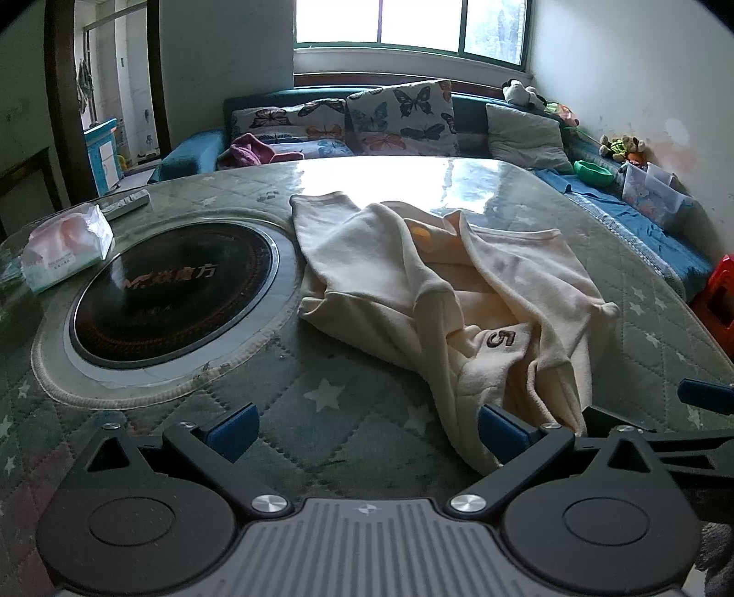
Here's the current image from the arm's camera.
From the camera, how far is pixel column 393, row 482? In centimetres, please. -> 16.6 cm from the camera.
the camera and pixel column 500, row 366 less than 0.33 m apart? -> Yes.
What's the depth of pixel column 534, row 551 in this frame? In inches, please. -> That's 1.7 in.
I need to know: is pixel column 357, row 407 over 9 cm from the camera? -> Yes.
